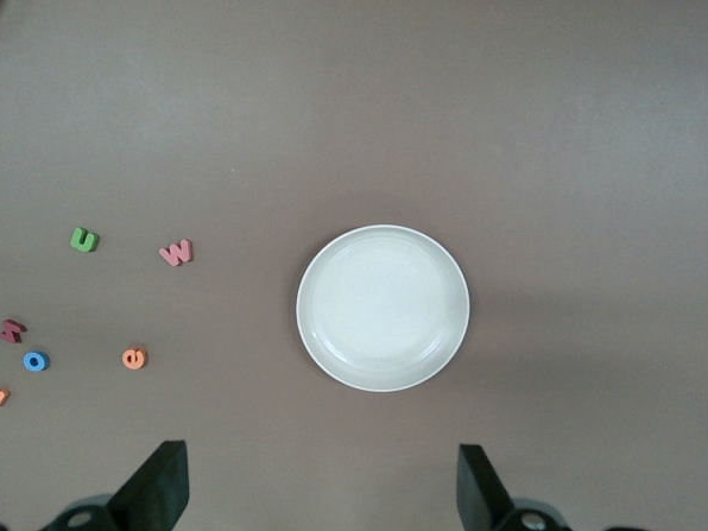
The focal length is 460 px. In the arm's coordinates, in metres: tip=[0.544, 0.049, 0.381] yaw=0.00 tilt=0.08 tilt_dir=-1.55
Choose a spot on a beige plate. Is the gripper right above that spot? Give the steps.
Beige plate: at (384, 308)
Going straight down, the gripper lands at: (343, 274)
Offset right in the picture: about 0.047 m
Offset up in the picture: about -0.041 m
Picture right, in the arm's axes = (cos(yaw), sin(yaw)) = (cos(0.00), sin(0.00)) = (1.000, 0.000)
Picture up, in the arm's axes = (-sin(yaw), cos(yaw)) = (0.000, 1.000)
Move = offset right * picture right + offset up * picture up = 0.047 * (1.000, 0.000) + (-0.041) * (0.000, 1.000) = (0.047, -0.041) m
Goal = tip + move = (0.544, 0.049) + (0.047, -0.041) = (0.591, 0.008) m
Length of the move = sqrt(0.047^2 + (-0.041)^2) = 0.062 m
Lined up (within 0.02 m)? 0.062 >= 0.02, so no
